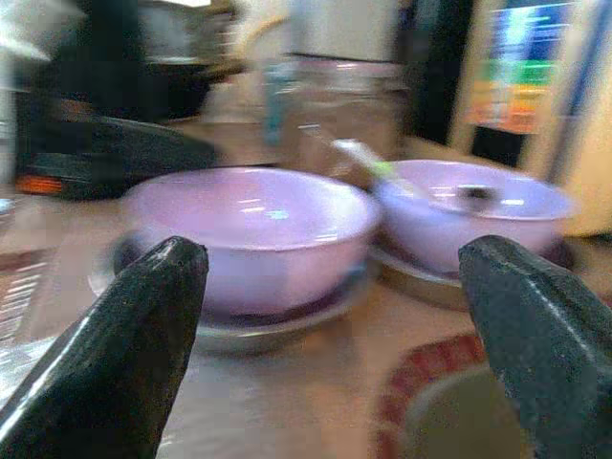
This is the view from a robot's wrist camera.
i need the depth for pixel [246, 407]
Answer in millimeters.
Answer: That's 168 mm.
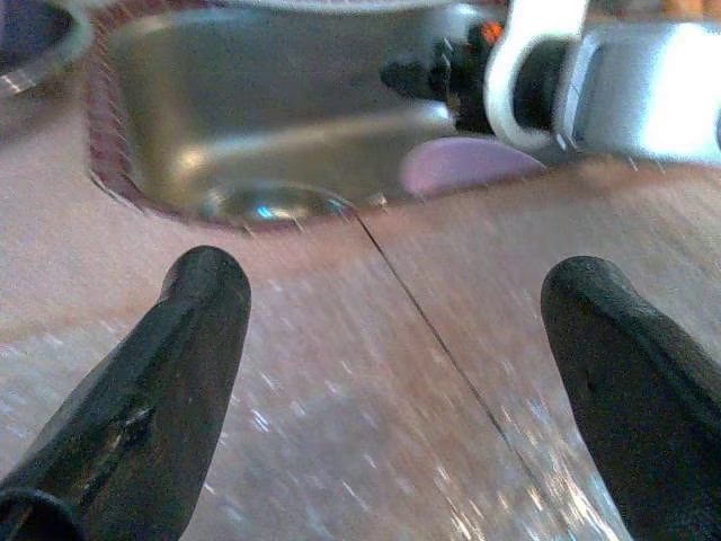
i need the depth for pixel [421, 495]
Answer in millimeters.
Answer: That's 115 mm.
